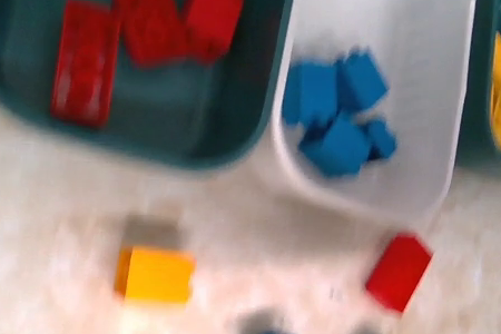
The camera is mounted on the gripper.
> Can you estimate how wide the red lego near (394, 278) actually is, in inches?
1.5 in
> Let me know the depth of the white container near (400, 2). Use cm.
38.1 cm
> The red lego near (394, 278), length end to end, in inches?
2.6 in
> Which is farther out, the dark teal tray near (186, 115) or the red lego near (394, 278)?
The red lego
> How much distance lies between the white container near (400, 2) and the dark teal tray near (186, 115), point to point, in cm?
23.0 cm
